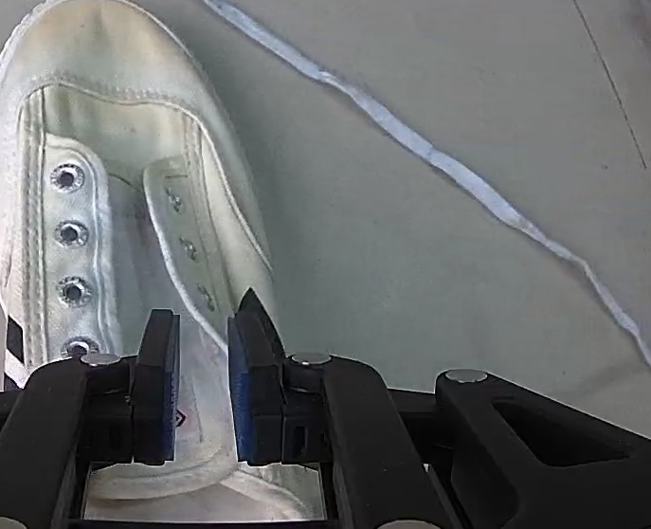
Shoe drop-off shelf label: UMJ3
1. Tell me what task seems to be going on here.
The gripper seems to be getting ready to lace up a shoe.
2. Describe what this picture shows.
A black two-jawed gripper is positioned over an unlaced white shoe, with a long pale lace lying on the grey surface beside it.
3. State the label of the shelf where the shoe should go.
The shoe should go to the shelf labelled UMJ3.
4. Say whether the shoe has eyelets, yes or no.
Yes, it has eyelets.
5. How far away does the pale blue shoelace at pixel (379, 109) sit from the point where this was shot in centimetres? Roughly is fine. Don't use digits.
Thirty-two centimetres
